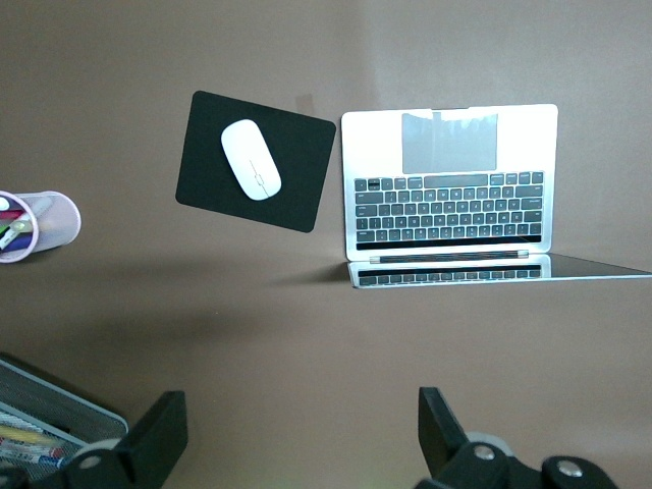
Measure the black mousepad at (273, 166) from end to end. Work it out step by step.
Physical span ≈ 20.6 cm
Endpoints: (184, 146), (324, 178)
Span in pixels = sqrt((324 - 184)^2 + (178 - 146)^2) = 144 px
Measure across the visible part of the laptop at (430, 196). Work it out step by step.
Physical span ≈ 29.9 cm
Endpoints: (345, 200), (553, 192)
Span in pixels = sqrt((553 - 345)^2 + (200 - 192)^2) = 208 px
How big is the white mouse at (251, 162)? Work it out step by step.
Physical span ≈ 11.1 cm
Endpoints: (234, 123), (267, 198)
Span in pixels = sqrt((267 - 234)^2 + (198 - 123)^2) = 82 px
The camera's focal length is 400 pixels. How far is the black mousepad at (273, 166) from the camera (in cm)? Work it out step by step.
Depth = focal length * physical span / span in pixels = 400 * 20.6 / 144 = 57.2 cm
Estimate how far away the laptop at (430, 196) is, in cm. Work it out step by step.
Depth = focal length * physical span / span in pixels = 400 * 29.9 / 208 = 57.5 cm
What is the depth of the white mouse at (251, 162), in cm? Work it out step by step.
Depth = focal length * physical span / span in pixels = 400 * 11.1 / 82 = 54.1 cm
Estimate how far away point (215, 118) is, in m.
0.557
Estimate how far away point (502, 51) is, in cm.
54.0
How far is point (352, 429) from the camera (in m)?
0.633
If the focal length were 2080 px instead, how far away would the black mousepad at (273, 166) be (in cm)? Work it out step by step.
Depth = focal length * physical span / span in pixels = 2080 * 20.6 / 144 = 297.6 cm
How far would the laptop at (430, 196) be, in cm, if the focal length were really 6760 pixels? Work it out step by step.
Depth = focal length * physical span / span in pixels = 6760 * 29.9 / 208 = 971.8 cm
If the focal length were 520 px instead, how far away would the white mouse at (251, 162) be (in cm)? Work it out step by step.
Depth = focal length * physical span / span in pixels = 520 * 11.1 / 82 = 70.4 cm
